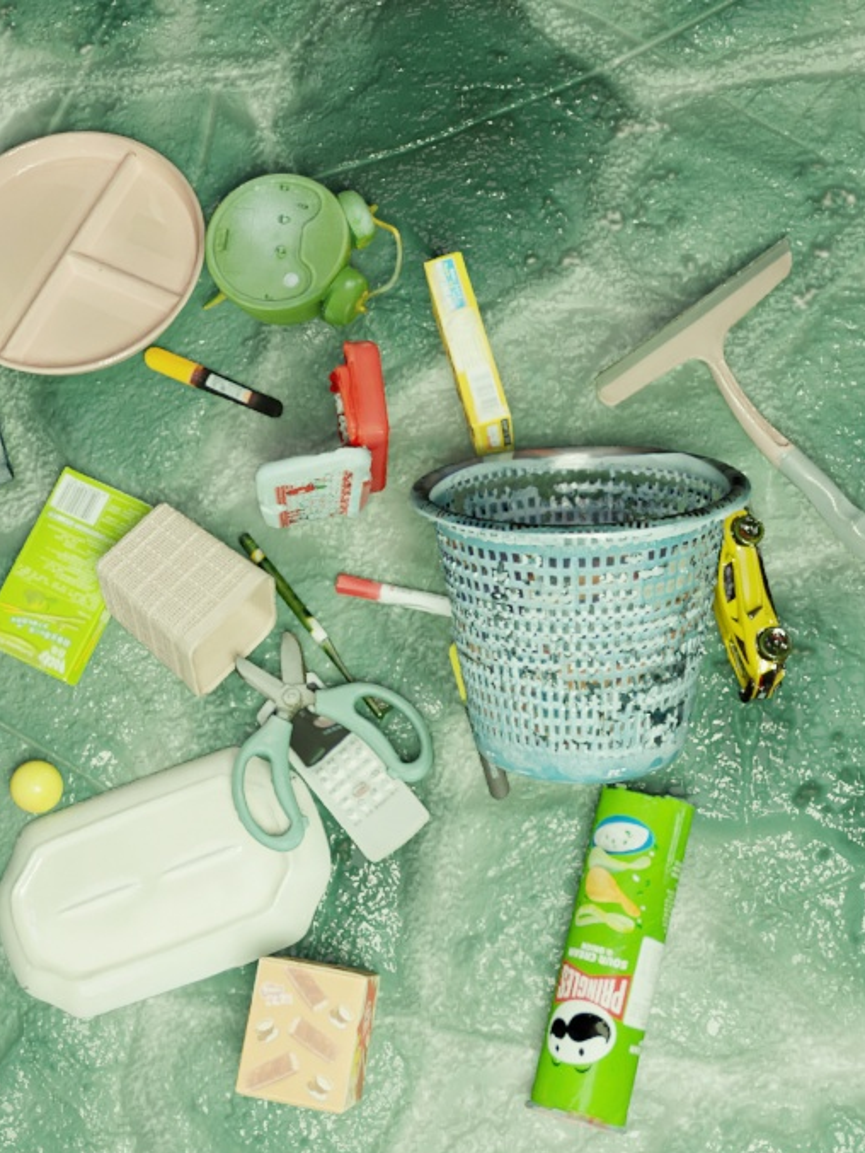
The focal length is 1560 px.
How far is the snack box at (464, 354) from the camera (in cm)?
119.9
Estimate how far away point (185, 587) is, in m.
1.15
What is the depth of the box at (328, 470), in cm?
114.0
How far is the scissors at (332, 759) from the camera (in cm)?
116.7
